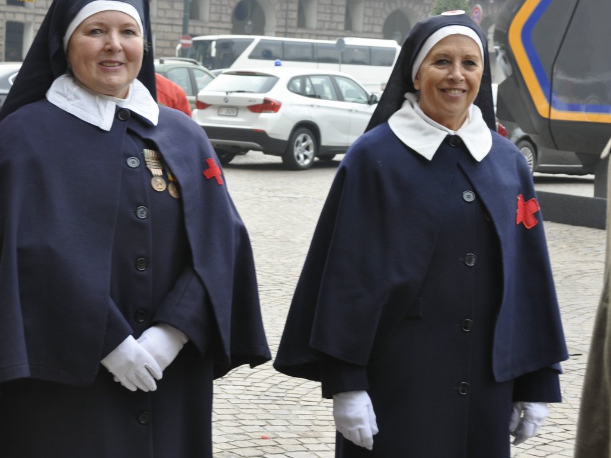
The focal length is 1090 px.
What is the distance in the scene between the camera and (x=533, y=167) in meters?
15.7

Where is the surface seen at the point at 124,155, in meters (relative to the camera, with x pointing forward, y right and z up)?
(2.99, -0.50, 0.20)

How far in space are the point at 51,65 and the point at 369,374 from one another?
1.26 metres

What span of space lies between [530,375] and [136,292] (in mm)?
1181

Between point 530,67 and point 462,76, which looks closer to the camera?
point 462,76

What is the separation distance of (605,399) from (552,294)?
0.70m

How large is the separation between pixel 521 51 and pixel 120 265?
959 centimetres

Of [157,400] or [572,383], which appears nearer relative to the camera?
[157,400]

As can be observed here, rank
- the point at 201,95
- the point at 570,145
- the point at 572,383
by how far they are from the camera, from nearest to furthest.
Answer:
the point at 572,383
the point at 570,145
the point at 201,95

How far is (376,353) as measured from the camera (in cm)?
309

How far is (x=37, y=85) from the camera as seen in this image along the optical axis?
10.0 ft

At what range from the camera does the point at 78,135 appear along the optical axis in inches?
116

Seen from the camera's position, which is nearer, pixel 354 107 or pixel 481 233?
pixel 481 233

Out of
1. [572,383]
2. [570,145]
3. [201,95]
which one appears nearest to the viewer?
[572,383]

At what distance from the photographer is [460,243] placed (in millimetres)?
3097

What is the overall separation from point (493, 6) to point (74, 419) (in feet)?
210

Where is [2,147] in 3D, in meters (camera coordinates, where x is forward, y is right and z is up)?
(2.91, -0.82, 0.22)

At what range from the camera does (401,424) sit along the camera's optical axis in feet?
10.2

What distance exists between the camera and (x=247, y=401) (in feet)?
18.9

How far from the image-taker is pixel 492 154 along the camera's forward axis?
3239mm

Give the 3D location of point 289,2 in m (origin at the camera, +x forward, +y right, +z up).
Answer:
(58.65, -0.86, 12.21)

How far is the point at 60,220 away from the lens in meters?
2.86

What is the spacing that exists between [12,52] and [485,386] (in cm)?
5254
